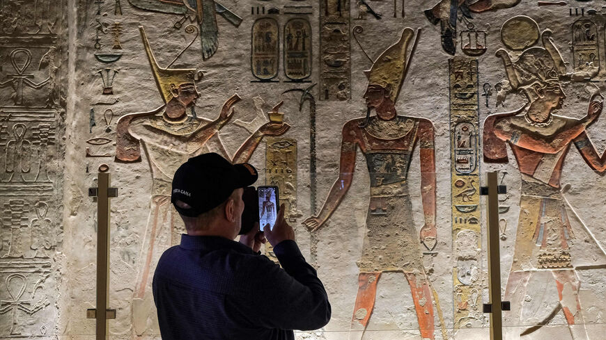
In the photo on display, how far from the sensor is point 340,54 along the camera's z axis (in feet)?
14.7

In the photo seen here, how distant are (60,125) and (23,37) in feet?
2.45

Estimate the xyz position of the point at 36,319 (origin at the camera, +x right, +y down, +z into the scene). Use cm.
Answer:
(-193, 108, 412)

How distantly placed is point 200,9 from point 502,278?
306 cm

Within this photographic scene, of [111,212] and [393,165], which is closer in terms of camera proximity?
[111,212]

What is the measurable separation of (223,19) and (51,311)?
8.39 feet

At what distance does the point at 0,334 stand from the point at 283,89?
2.68 metres

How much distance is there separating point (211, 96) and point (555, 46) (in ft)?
9.08

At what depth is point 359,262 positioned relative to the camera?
276 centimetres

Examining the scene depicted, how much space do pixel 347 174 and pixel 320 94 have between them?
5.50 feet

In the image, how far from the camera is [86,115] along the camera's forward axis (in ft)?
14.4

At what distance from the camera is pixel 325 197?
2.80 metres

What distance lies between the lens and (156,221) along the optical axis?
2.77 m

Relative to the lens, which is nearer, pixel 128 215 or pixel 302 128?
pixel 128 215

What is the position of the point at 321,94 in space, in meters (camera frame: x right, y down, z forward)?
(0.14, -0.59, 4.43)

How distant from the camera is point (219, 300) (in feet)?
5.25

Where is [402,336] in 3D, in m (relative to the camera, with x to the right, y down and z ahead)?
(0.48, 0.80, 2.74)

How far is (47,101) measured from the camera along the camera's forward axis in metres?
4.34

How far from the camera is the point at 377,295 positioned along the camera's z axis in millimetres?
2736

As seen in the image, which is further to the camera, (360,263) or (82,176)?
(82,176)

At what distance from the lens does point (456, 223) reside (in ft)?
11.9
